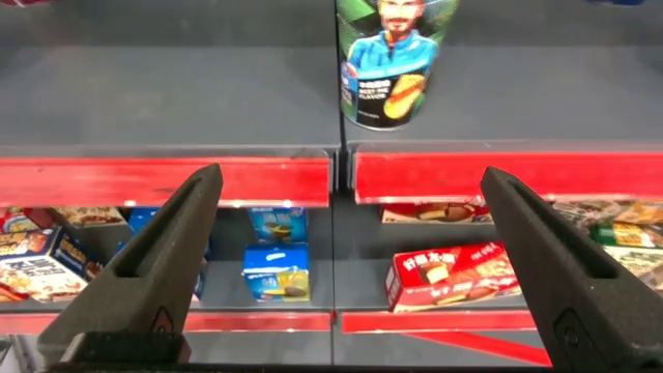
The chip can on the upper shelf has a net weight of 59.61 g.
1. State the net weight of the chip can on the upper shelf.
59.61 g
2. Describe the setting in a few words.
Grey store-style shelves with red edges
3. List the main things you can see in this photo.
A chip can with a man in blue on it, red, blue and dark snack boxes, grey shelves with red edges, and two black gripper fingers.
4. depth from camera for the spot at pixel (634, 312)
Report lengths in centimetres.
6.8 cm
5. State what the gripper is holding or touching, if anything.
The gripper's fingers are open and it doesn't appear to be holding anything.
